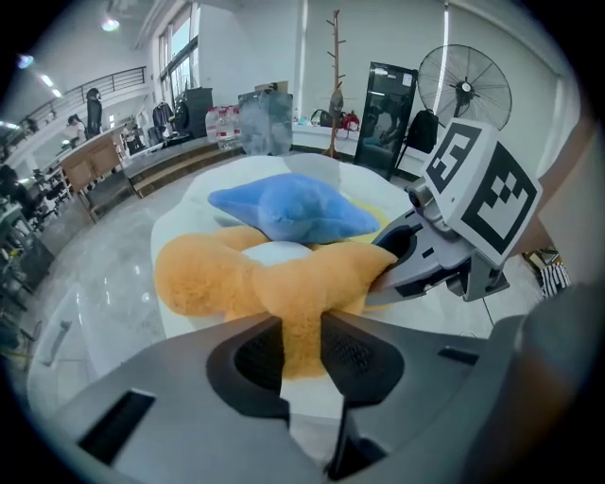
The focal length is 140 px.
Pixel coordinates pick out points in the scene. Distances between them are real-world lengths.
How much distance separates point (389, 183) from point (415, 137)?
4.571 ft

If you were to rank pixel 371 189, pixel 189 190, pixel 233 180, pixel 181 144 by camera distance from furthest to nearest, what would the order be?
pixel 181 144 > pixel 371 189 > pixel 233 180 > pixel 189 190

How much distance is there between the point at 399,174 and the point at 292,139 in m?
1.550

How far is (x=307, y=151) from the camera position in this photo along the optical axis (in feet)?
6.256

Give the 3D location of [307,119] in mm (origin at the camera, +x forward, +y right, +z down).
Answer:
(1666, 119, -1658)

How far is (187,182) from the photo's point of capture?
1.123m

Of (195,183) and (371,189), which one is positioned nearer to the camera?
(195,183)

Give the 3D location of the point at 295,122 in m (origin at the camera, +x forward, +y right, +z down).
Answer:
(1.717, -0.054, -1.650)

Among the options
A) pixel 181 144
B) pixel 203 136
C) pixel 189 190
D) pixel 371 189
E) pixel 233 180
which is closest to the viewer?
pixel 189 190

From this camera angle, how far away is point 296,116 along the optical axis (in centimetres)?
167.6

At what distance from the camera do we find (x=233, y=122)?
1555mm

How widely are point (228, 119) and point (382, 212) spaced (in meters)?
2.200

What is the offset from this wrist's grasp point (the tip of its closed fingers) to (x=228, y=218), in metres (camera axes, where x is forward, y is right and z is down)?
(0.219, -0.182, -0.100)

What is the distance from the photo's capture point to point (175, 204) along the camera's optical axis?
0.852 meters

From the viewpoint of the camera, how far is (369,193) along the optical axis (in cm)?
57.0

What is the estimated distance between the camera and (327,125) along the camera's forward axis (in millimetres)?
1549

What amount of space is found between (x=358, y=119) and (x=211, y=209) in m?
1.981

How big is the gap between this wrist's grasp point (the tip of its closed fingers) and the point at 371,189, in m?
0.621

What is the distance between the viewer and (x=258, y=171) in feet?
1.827

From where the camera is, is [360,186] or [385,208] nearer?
[385,208]

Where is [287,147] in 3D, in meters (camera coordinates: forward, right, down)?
(1.881, -0.165, -1.312)

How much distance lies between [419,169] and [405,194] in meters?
1.375

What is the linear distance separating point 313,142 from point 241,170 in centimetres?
170.2

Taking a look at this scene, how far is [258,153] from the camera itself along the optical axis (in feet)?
5.627

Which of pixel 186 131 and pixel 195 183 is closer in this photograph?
pixel 195 183

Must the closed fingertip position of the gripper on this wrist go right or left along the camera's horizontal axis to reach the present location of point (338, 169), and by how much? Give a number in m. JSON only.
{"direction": "right", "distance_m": 0.190}
